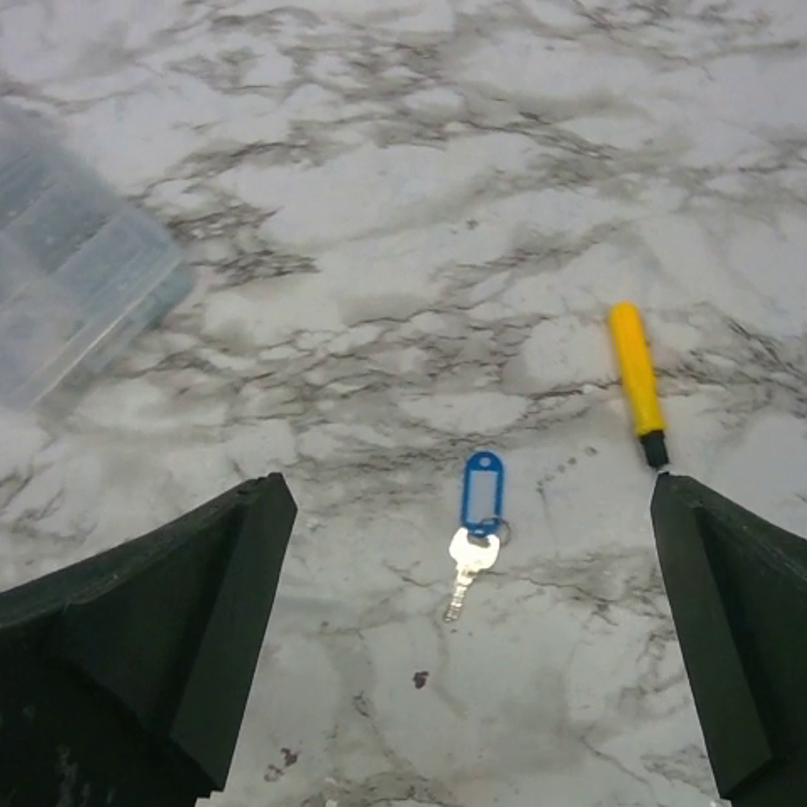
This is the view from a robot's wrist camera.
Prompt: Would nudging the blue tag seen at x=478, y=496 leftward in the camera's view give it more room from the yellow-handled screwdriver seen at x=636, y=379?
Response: yes

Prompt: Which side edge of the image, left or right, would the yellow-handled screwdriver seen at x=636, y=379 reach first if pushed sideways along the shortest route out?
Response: right

